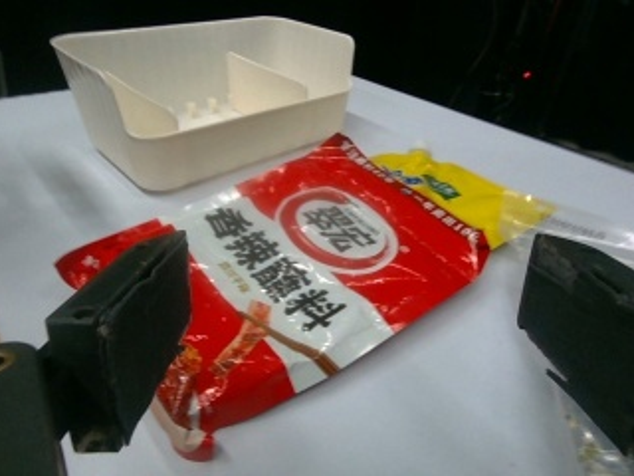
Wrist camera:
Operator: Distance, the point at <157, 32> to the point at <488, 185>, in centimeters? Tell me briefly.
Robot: Straight-line distance, the point at <157, 32> to the point at <488, 185>: 32.4cm.
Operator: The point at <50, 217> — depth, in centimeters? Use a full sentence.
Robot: Looking through the camera, the point at <50, 217> is about 29.9cm away.
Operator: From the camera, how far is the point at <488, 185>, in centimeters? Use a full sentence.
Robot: Along the camera's viewing axis, the point at <488, 185> is 35.0cm out.
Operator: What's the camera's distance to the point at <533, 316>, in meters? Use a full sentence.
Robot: The point at <533, 316> sits 0.089m from the camera.
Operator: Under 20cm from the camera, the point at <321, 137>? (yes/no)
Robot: No
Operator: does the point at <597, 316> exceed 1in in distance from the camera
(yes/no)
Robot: Yes
